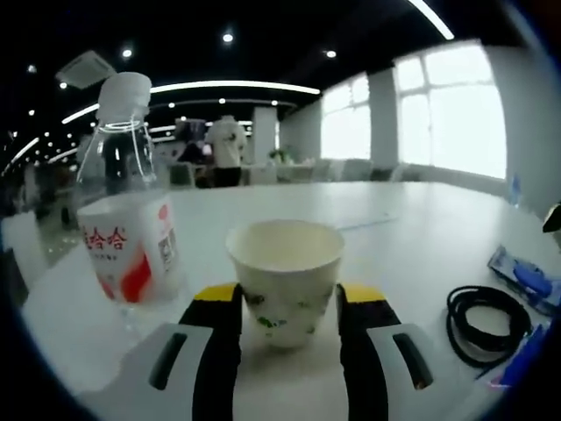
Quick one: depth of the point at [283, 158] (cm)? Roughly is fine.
Approximately 331 centimeters.
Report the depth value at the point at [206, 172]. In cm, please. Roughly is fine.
Approximately 225 centimeters.
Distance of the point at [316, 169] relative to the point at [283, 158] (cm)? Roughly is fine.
Approximately 94 centimeters.
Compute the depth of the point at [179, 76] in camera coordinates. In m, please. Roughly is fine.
Approximately 2.67 meters.
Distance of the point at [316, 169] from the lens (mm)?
Approximately 2585 millimeters.
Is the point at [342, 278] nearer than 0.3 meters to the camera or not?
Yes.
